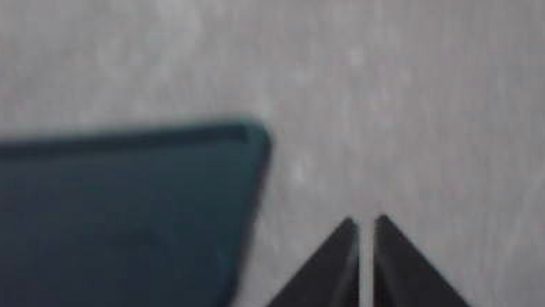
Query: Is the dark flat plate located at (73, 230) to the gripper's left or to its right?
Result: Left.
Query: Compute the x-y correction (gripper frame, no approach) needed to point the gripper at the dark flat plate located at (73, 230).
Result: 16.2 centimetres left, 13.2 centimetres down.
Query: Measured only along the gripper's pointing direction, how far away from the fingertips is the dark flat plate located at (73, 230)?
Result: 19.8 centimetres.
